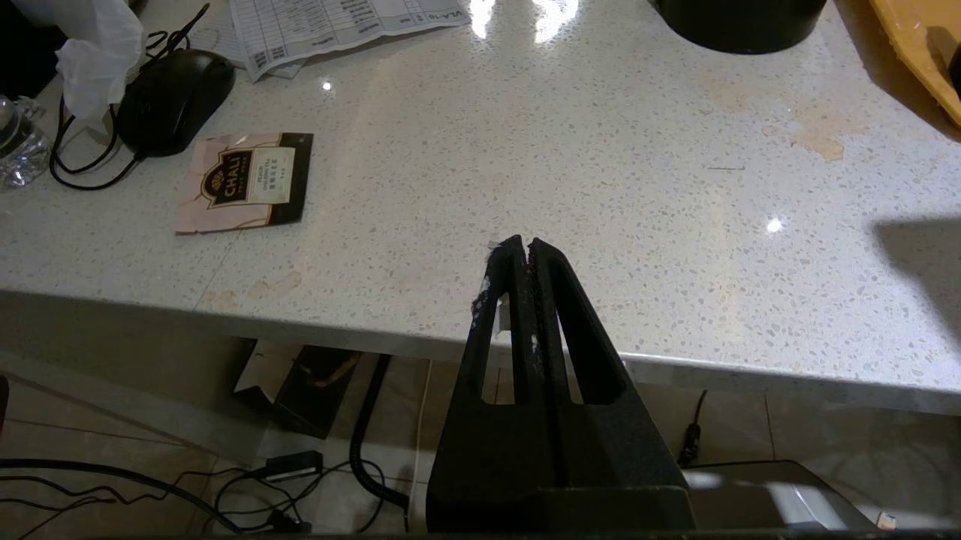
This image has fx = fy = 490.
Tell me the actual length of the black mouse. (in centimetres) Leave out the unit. 11.1
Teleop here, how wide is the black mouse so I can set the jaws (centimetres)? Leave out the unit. 7.2
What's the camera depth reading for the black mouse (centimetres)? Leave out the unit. 41.1
